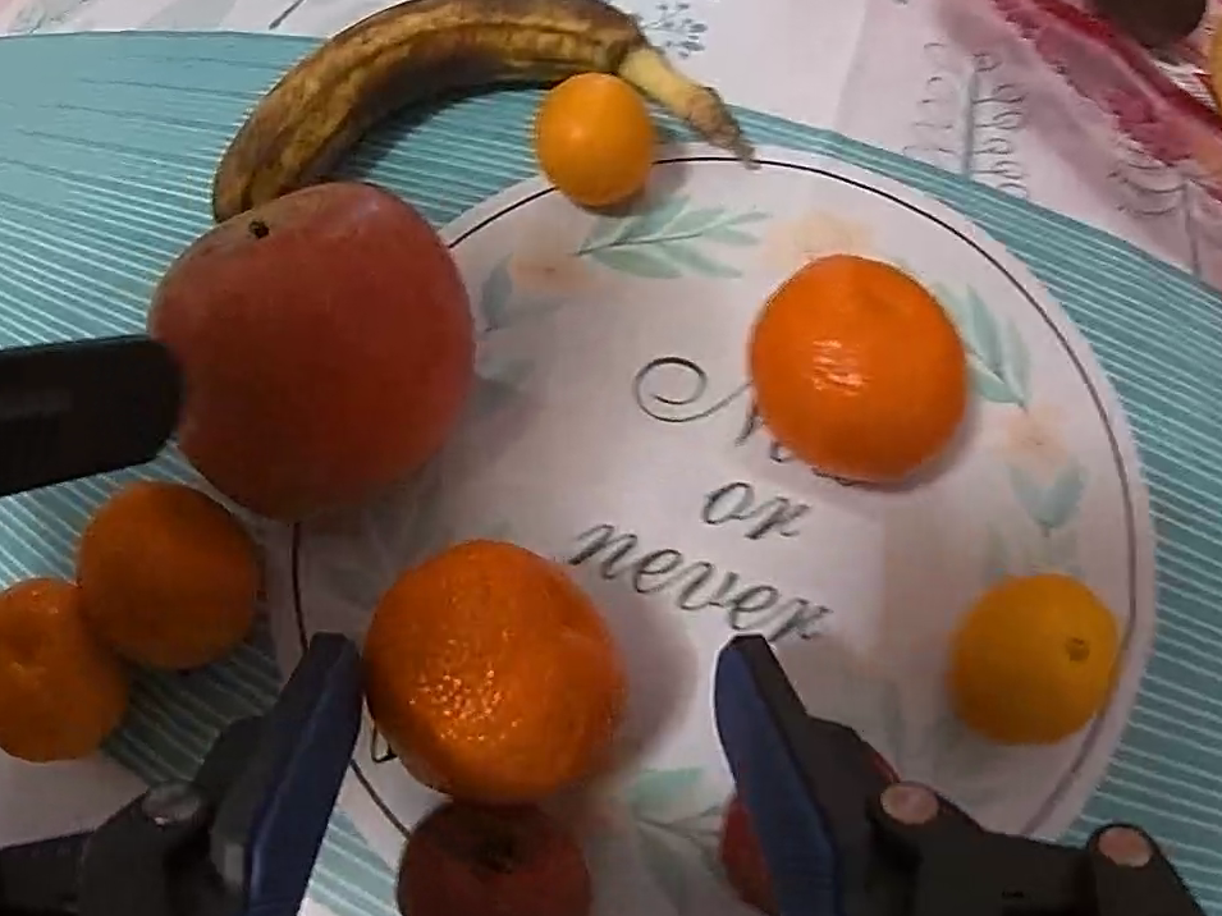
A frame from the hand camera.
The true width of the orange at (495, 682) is 0.039 meters.
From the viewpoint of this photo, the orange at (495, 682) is 0.110 meters away.
